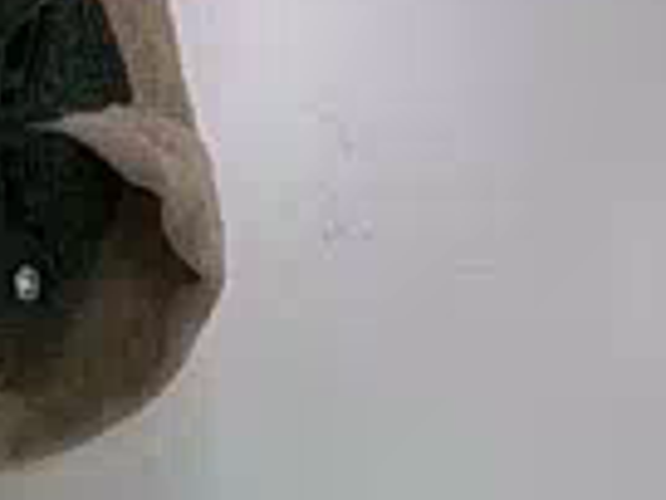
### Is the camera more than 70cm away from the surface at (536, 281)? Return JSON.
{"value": false}

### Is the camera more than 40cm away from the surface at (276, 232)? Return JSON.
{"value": false}

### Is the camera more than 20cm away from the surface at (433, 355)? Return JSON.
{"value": true}

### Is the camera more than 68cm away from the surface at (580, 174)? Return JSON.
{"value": false}

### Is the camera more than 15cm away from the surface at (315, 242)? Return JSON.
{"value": true}

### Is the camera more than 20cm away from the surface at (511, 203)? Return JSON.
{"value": true}

